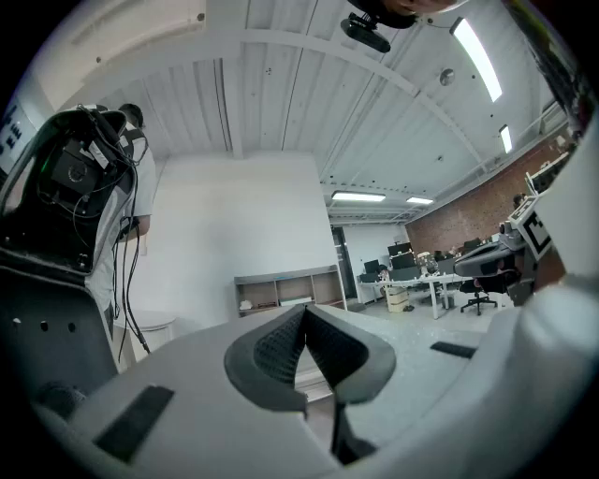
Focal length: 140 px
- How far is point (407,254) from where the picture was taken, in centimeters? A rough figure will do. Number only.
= 246
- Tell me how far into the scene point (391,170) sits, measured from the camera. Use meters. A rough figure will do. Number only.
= 2.37
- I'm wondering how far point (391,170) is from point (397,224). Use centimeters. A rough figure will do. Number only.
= 357
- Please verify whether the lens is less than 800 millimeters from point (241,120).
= no
